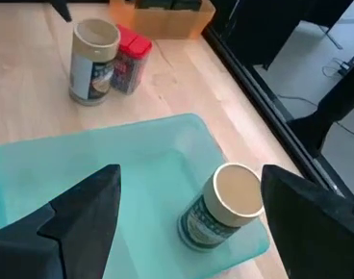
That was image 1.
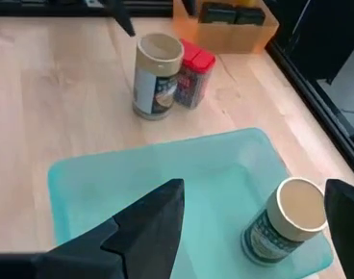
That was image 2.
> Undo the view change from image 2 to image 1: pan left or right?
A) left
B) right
A
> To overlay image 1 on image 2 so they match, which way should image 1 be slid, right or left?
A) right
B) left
A
